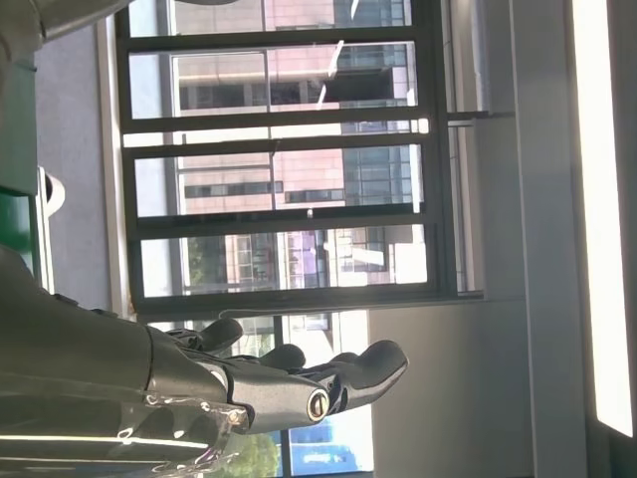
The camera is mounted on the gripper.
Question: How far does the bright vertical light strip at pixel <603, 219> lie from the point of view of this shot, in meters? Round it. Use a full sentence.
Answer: The bright vertical light strip at pixel <603, 219> is at a depth of 1.31 meters.

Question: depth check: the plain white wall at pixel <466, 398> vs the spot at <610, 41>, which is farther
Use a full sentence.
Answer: Of the plain white wall at pixel <466, 398> and the spot at <610, 41>, the one farther from the camera is the plain white wall at pixel <466, 398>.

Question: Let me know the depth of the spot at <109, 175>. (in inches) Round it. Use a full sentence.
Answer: In this image, the depth of the spot at <109, 175> is roughly 76 inches.

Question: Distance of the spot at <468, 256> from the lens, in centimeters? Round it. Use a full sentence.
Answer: From the viewpoint of this photo, the spot at <468, 256> is 211 centimeters away.

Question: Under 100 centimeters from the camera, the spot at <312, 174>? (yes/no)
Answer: no

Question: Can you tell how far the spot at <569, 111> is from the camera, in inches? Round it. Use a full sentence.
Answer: Along the camera's viewing axis, the spot at <569, 111> is 78 inches out.

